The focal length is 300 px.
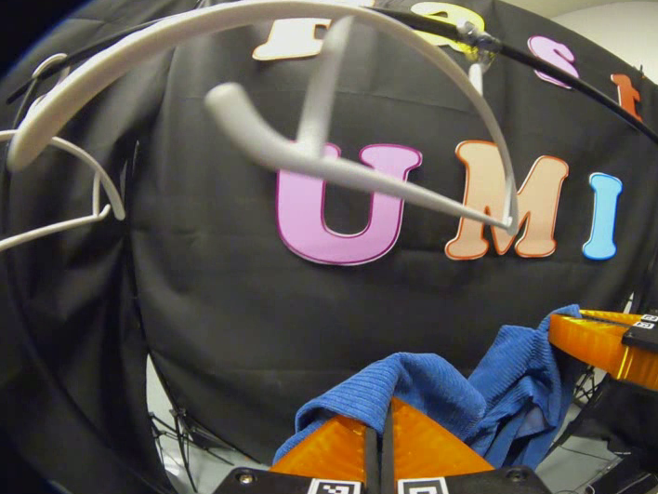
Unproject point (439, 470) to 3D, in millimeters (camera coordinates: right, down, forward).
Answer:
(31, 80, 64)

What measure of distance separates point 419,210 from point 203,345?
61.3cm

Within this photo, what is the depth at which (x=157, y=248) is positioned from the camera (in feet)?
1.988

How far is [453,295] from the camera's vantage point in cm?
61.8

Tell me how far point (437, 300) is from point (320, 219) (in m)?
0.327

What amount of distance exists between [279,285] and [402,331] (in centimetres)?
30.1

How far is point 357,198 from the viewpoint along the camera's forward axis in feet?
1.954

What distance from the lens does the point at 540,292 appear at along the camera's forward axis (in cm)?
60.7

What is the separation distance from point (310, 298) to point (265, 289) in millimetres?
101

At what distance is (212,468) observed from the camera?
2.710ft

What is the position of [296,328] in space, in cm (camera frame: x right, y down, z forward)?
(-7.8, 20.4, 63.6)

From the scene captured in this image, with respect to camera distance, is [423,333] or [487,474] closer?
[487,474]

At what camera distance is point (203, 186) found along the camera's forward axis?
0.591 meters

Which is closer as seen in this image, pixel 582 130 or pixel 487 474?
pixel 487 474

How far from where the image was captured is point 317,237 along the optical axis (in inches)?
24.02

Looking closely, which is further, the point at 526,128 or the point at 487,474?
the point at 526,128

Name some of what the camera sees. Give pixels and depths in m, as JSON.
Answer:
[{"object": "blue ribbed knit garment", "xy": [454, 388], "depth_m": 0.134}]

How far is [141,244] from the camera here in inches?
23.58
